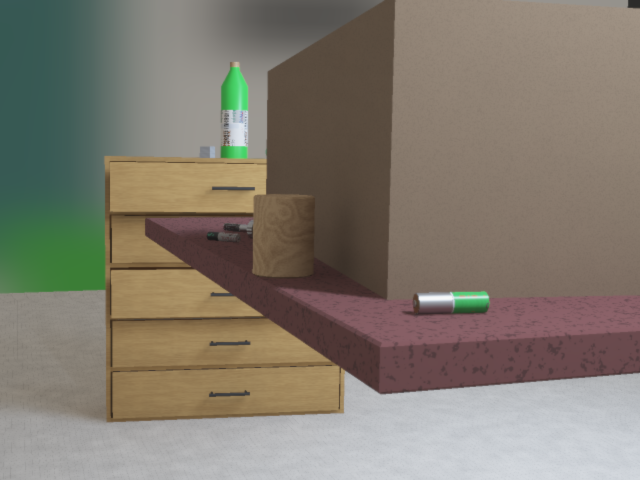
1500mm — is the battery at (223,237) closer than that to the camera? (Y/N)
Y
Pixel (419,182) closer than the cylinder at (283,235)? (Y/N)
Y
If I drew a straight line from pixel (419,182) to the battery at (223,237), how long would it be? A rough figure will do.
About 434mm
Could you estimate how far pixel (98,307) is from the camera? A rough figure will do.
About 4627mm
